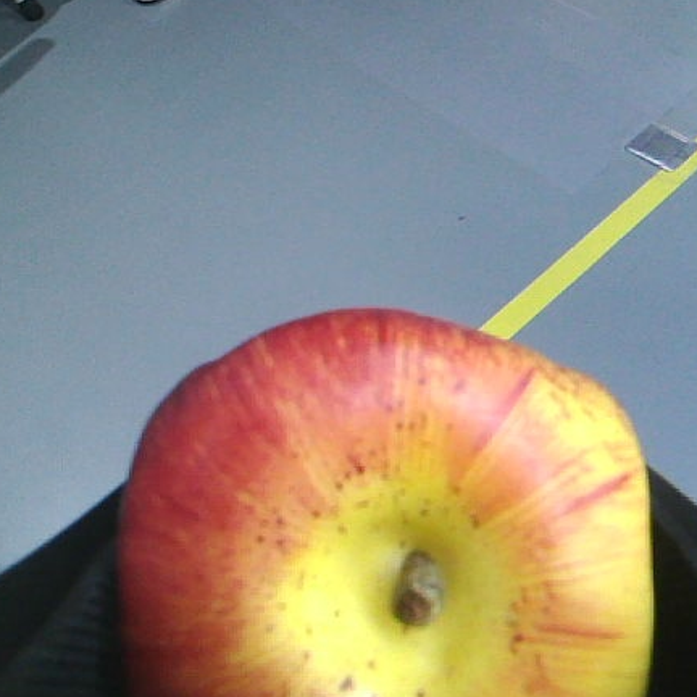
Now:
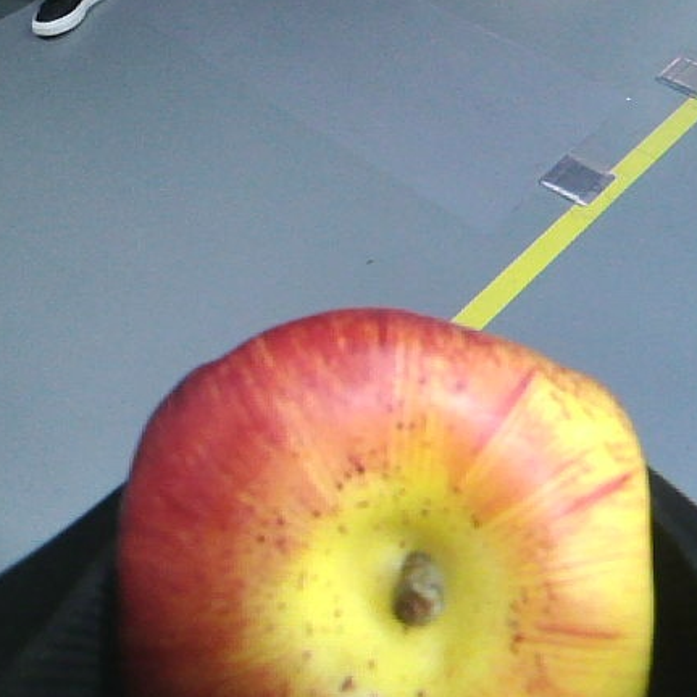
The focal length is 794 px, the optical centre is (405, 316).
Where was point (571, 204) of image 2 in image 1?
[658, 169]
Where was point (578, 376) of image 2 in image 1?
on the gripper
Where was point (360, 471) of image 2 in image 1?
moved
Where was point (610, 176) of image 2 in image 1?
[695, 144]
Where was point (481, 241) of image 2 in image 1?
[569, 201]
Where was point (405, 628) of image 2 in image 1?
moved
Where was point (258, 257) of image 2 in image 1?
[354, 210]
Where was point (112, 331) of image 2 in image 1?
[217, 273]
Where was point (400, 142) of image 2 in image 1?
[488, 108]
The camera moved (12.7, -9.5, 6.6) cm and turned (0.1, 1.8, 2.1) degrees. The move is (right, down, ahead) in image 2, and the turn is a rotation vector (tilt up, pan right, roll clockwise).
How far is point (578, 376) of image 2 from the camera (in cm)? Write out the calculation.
Same point in image 1: it moves with the camera, so can't triangulate
Depth by eye ≈ 10.6 cm
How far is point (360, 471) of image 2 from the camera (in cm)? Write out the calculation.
Same point in image 1: it moved, so can't triangulate
Depth by eye ≈ 9.1 cm
